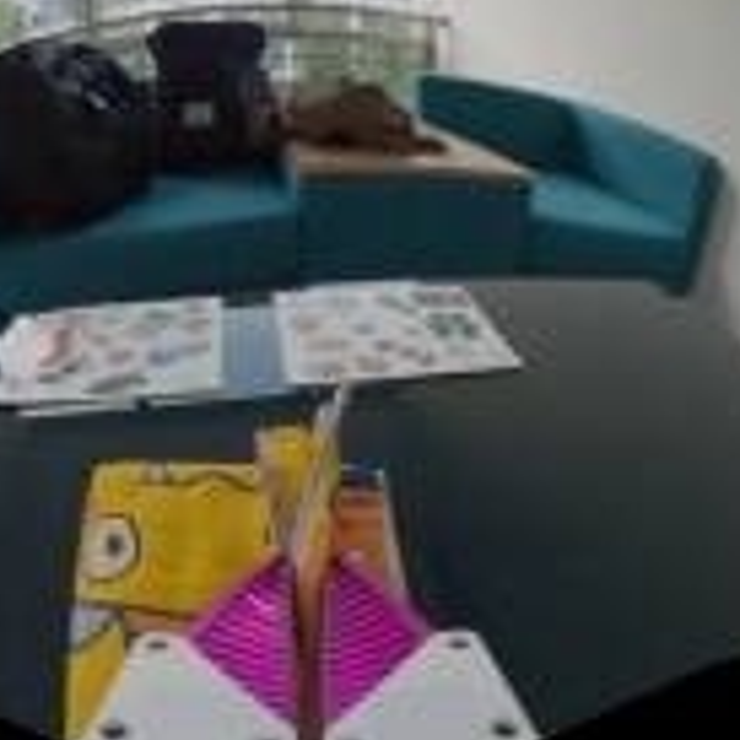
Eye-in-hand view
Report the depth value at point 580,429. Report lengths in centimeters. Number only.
35.6
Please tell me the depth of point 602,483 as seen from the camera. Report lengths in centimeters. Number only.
31.1
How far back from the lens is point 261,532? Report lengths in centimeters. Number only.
22.8
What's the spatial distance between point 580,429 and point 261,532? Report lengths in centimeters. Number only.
26.3
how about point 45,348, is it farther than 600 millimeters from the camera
No.
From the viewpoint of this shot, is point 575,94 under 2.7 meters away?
Yes.
